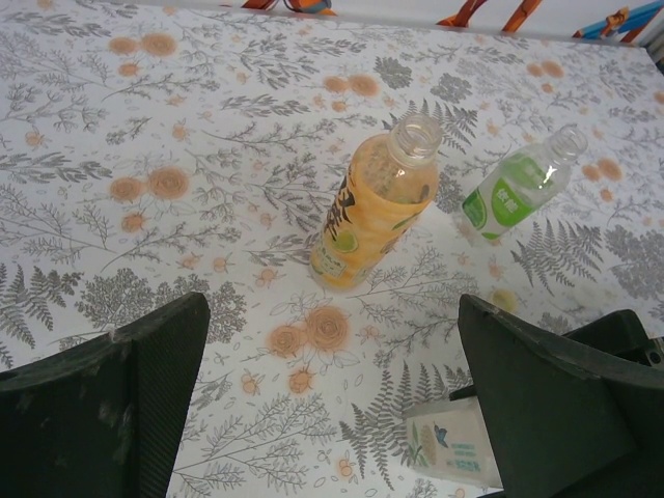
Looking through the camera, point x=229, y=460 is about 329 millimetres away.
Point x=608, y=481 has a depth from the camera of 70 millimetres.
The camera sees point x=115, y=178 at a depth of 409 millimetres.
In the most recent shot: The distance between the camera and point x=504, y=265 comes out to 478 millimetres.
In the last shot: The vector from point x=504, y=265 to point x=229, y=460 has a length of 360 millimetres.
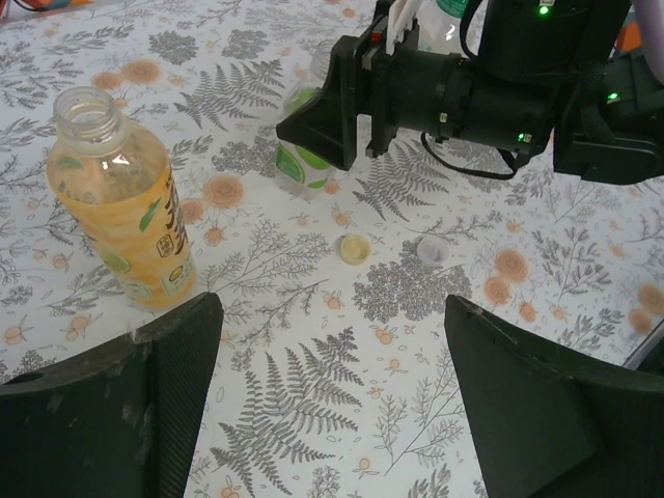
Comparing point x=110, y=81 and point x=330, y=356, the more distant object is point x=110, y=81.
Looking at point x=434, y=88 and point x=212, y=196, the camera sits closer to point x=434, y=88.
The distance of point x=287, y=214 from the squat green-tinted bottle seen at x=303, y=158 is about 67 millimetres.
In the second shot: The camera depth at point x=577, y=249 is 486 millimetres.
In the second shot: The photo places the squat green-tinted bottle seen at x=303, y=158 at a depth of 388 millimetres.
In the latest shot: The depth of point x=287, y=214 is 428 millimetres.
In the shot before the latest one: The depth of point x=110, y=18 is 499 millimetres.
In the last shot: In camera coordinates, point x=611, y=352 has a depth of 429 millimetres.
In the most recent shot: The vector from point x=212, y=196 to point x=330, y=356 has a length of 201 millimetres.
